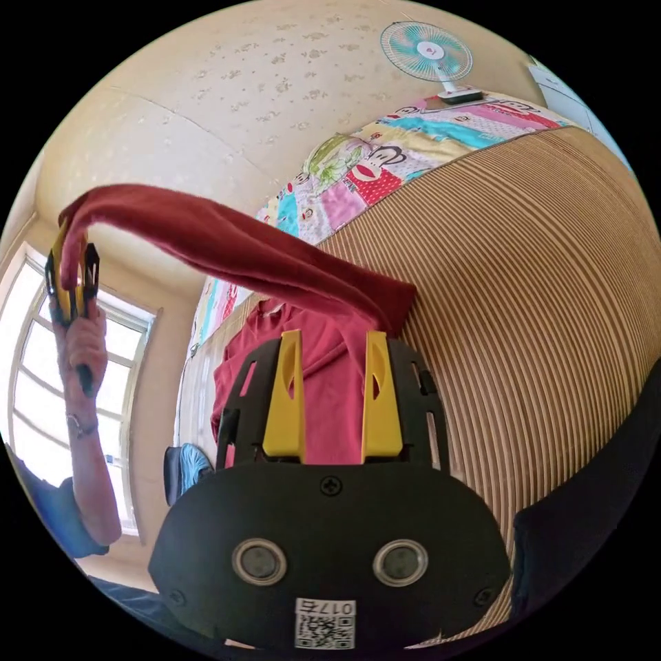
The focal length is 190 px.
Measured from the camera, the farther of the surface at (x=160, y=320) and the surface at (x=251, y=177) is the surface at (x=160, y=320).
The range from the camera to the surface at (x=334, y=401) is 25 centimetres.
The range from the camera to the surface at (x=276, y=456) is 6 centimetres.
